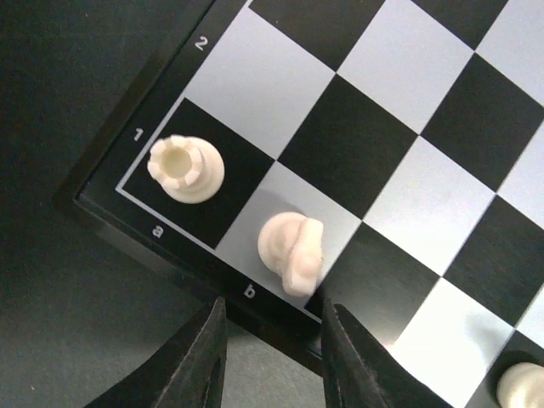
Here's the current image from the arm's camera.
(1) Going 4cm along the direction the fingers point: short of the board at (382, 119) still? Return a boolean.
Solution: False
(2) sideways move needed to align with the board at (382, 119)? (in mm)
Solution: Best guess: 32mm to the right.
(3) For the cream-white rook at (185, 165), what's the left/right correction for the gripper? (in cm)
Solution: Maybe 1.9cm to the left.
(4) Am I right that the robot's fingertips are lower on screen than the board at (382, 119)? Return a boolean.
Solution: True.
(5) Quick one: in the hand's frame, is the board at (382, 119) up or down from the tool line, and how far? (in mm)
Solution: It's 52mm up.
